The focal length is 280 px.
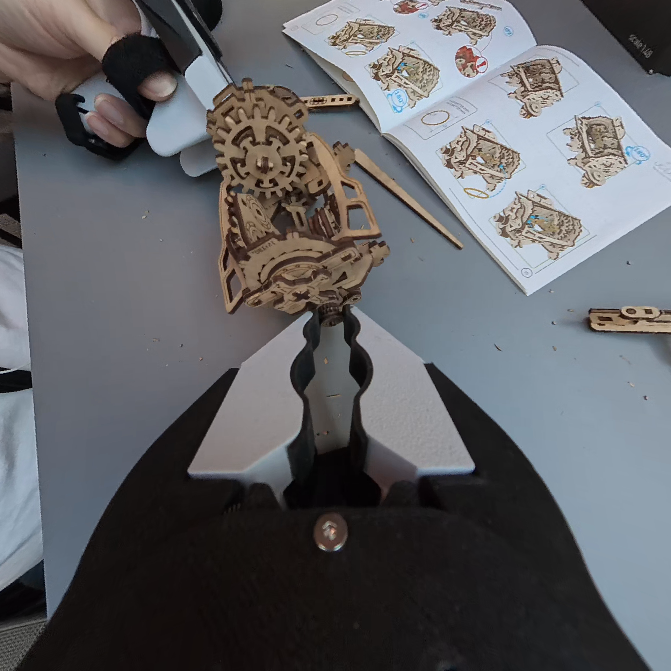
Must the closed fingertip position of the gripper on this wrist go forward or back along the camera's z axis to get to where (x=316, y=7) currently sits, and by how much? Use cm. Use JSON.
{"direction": "forward", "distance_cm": 9.7}

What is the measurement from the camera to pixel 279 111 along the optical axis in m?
0.12

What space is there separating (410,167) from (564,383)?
0.17 metres

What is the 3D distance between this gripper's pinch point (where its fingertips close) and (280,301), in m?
0.04

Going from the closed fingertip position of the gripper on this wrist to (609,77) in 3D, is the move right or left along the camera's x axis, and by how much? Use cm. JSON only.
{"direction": "right", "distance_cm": 19.9}

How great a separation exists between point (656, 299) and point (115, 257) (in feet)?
1.11

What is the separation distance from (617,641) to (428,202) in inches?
7.84

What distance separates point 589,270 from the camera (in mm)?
166

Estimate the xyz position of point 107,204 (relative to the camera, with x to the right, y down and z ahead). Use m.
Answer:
(-0.169, -0.097, 0.209)

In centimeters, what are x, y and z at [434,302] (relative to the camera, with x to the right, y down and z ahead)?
(5.9, -2.0, 16.9)

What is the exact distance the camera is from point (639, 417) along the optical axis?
14.3cm

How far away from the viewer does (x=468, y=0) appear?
0.22 metres

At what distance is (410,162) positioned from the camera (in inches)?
7.78

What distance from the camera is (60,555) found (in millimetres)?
148

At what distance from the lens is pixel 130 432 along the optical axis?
0.533 ft

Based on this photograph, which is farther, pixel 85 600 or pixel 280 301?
pixel 280 301

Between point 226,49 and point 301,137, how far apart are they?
0.720 feet

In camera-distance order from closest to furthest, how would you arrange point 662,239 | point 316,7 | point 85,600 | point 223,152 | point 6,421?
1. point 85,600
2. point 223,152
3. point 662,239
4. point 6,421
5. point 316,7

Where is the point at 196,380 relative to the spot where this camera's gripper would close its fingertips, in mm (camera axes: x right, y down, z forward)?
(-82, 40, 15)

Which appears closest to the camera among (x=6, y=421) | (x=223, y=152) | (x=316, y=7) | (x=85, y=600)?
(x=85, y=600)

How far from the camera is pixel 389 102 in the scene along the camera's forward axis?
20.1 centimetres

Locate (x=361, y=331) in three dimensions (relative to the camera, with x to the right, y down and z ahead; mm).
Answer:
(11, -1, 114)

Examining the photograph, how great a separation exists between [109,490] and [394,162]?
0.27m

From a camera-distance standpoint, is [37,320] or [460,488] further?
[37,320]

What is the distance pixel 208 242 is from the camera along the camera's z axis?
193 mm

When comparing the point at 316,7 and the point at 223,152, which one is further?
the point at 316,7

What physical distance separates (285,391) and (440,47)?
275 mm
